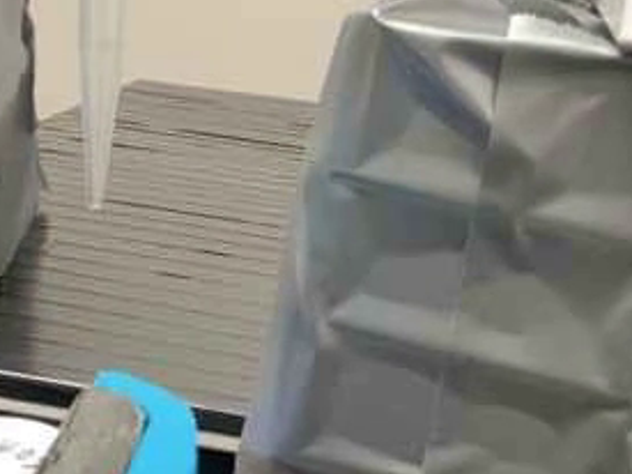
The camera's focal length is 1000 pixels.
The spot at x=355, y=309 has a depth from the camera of 23.3 centimetres.
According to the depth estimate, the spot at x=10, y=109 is 33.7 centimetres from the camera.
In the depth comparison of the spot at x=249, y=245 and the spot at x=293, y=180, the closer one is the spot at x=249, y=245.
